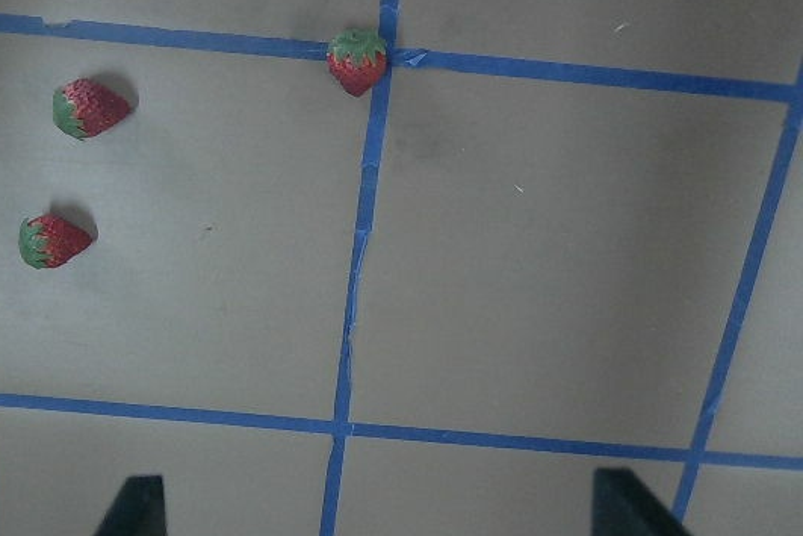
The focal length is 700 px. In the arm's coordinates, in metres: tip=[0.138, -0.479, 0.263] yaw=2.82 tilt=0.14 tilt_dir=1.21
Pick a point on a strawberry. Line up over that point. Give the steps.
Strawberry: pixel (357, 52)
Spot straight below the gripper: (347, 226)
Offset right in the image ≈ 0.006 m
Offset up in the image ≈ 0.099 m
Image right, in the arm's axes = (cos(yaw), sin(yaw)) = (cos(2.82), sin(2.82)) = (-0.949, 0.316)
Image up, in the arm's axes = (-sin(yaw), cos(yaw)) = (-0.316, -0.949)
Move = offset right · image right + offset up · image up = 0.006 · (-0.949, 0.316) + 0.099 · (-0.316, -0.949) = (-0.037, -0.092) m
Goal = tip + move = (0.138, -0.479) + (-0.037, -0.092) = (0.101, -0.571) m
Length of the move = √((-0.037)² + (-0.092)²) = 0.099 m
Already lined up (within 0.02 m)? 0.099 ≥ 0.02, so no
